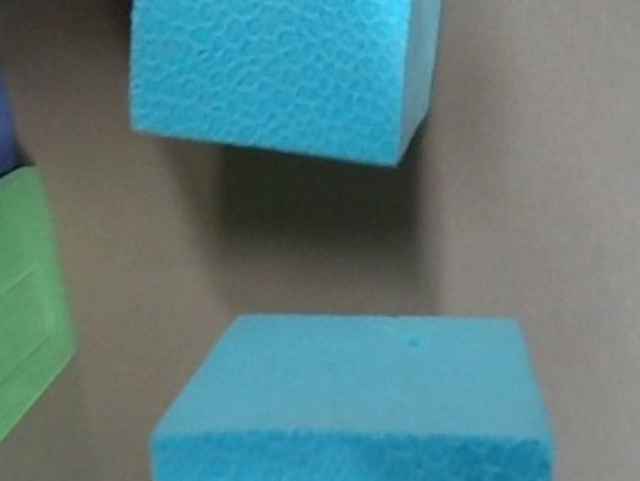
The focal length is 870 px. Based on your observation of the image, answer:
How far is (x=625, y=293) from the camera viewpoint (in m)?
0.24

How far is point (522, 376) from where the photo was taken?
0.473 feet

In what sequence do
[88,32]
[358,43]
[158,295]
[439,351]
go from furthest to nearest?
[158,295] → [88,32] → [358,43] → [439,351]

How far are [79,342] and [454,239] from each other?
12.3cm

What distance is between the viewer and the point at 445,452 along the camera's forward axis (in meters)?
0.12

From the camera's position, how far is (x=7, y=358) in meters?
0.24

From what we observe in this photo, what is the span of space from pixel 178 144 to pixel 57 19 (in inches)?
1.88

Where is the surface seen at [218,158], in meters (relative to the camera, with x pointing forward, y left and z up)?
(0.254, 0.028, 0.023)

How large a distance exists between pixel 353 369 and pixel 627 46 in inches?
4.97

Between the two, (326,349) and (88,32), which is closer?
(326,349)

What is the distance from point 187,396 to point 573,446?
0.524ft

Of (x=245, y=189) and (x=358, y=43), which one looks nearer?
(x=358, y=43)

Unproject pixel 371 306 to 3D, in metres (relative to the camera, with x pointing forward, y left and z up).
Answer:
(0.259, -0.016, -0.020)

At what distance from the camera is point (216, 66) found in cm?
18.5

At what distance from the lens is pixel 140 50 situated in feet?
0.61

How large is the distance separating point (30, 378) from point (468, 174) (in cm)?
13.5

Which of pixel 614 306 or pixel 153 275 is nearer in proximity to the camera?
pixel 614 306

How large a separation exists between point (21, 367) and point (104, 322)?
0.112 feet

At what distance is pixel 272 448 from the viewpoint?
0.13 meters

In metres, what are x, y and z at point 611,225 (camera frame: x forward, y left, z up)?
(0.235, -0.081, 0.004)

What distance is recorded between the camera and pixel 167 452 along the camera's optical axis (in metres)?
0.13

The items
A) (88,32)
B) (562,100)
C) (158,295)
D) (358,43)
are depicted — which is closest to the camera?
(358,43)

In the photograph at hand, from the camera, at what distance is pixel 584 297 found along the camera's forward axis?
0.800 feet
